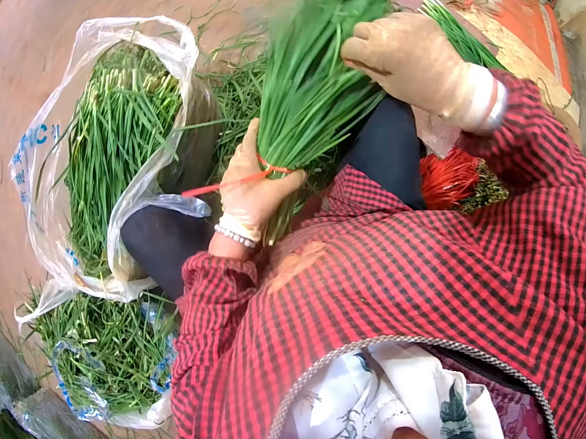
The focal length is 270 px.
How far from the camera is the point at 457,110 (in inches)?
7.40

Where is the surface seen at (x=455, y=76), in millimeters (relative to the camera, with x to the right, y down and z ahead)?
(138, -120, 176)

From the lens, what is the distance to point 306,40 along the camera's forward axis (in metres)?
0.286

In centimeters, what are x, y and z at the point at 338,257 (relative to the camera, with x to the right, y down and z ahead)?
(4.4, 3.8, 26.1)

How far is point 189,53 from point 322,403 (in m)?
0.490

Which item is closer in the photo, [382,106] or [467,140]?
[467,140]

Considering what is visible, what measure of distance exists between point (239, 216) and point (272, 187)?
0.057 metres

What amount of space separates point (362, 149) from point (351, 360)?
317 mm

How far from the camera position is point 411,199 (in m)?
0.405

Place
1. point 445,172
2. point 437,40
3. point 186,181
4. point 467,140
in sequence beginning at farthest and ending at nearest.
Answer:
point 445,172
point 186,181
point 467,140
point 437,40

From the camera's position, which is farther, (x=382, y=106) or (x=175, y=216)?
(x=175, y=216)

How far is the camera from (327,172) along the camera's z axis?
0.704 metres

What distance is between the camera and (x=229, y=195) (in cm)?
35.7

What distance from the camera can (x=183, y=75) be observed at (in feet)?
1.236

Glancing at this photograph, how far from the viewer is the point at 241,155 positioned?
0.354 meters

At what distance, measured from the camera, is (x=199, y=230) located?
0.483m

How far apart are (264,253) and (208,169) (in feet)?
1.209

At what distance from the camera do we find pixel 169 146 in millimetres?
415

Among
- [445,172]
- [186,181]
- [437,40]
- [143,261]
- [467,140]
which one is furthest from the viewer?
[445,172]

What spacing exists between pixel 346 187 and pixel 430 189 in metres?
0.425

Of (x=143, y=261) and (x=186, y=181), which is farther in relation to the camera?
(x=186, y=181)

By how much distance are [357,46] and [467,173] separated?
0.734 metres

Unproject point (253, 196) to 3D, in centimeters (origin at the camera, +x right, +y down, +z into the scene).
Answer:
(-5.0, -2.9, 34.0)
